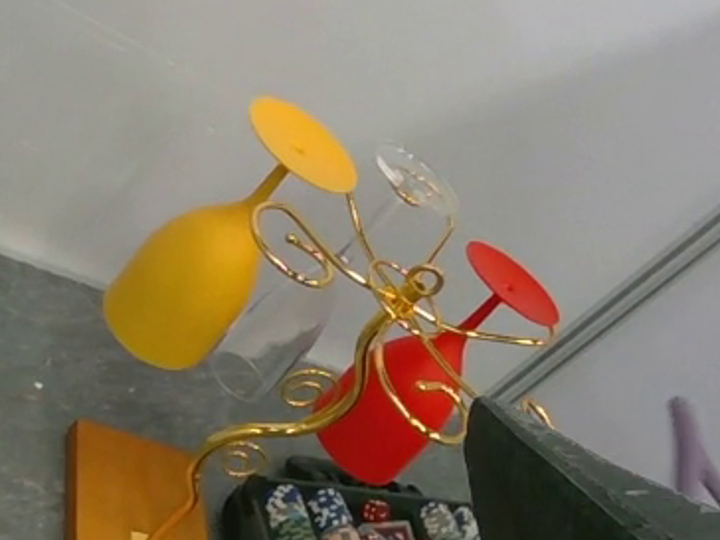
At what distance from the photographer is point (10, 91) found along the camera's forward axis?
2.305 feet

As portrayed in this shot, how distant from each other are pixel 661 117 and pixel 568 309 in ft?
0.91

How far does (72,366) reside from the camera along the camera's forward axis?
0.73m

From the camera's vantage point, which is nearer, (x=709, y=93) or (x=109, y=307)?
(x=109, y=307)

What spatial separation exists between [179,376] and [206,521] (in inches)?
6.54

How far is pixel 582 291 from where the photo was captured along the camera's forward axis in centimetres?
110.8

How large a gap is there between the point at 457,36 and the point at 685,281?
1.528ft

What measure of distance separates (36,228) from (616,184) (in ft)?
2.05

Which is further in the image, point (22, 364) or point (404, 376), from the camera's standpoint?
point (22, 364)

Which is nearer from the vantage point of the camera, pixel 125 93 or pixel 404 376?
pixel 404 376

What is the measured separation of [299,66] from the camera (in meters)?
0.78

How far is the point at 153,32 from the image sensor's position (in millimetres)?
711

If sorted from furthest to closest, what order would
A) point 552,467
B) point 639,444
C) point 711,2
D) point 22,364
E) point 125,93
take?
1. point 639,444
2. point 711,2
3. point 125,93
4. point 22,364
5. point 552,467

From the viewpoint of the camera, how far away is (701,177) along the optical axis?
102.6cm

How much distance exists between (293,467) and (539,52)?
456 mm

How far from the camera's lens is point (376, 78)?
0.81 meters

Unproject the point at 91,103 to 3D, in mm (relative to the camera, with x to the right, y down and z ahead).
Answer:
(-237, -147, 735)

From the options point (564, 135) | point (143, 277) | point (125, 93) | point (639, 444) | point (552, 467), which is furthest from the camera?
point (639, 444)

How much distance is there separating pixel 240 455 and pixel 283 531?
12.9cm

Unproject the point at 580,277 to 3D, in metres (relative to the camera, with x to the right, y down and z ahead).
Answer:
(0.260, 0.011, 1.087)

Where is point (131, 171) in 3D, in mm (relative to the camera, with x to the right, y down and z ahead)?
(-218, -94, 793)

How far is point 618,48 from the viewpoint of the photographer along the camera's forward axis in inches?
34.28

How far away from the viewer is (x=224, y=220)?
0.51 metres
